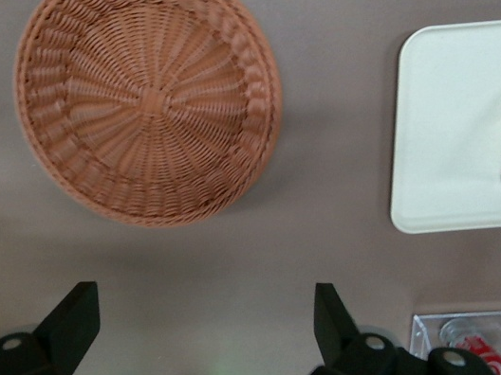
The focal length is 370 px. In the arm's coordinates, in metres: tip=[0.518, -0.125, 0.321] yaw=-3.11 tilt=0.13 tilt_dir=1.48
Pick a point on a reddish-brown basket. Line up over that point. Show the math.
Reddish-brown basket: at (148, 91)
Going straight down, the gripper lands at: (229, 140)
Offset right in the image ≈ -0.095 m
Offset up in the image ≈ 0.060 m
Image right, in the arm's axes = (cos(yaw), sin(yaw)) = (cos(-3.11), sin(-3.11)) = (-1.000, -0.032)
Image up, in the arm's axes = (-sin(yaw), cos(yaw)) = (0.032, -1.000)
Move = offset right × image right + offset up × image up = -0.095 × (-1.000, -0.032) + 0.060 × (0.032, -1.000) = (0.097, -0.057) m
Target = tip + move = (0.518, -0.125) + (0.097, -0.057) = (0.615, -0.182) m
Length of the move = √(0.097² + (-0.057)²) = 0.113 m
Lined up before the move (within 0.02 m)? 0.113 ≥ 0.02, so no
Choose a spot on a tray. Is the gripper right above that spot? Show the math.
Tray: at (448, 127)
Going straight down, the gripper lands at: (229, 140)
Offset right in the image ≈ 0.277 m
Offset up in the image ≈ 0.012 m
Image right, in the arm's axes = (cos(yaw), sin(yaw)) = (cos(-3.11), sin(-3.11)) = (-1.000, -0.032)
Image up, in the arm's axes = (-sin(yaw), cos(yaw)) = (0.032, -1.000)
Move = offset right × image right + offset up × image up = 0.277 × (-1.000, -0.032) + 0.012 × (0.032, -1.000) = (-0.277, -0.021) m
Target = tip + move = (0.518, -0.125) + (-0.277, -0.021) = (0.241, -0.146) m
Length of the move = √((-0.277)² + (-0.021)²) = 0.278 m
Lined up (within 0.02 m)? 0.278 ≥ 0.02, so no
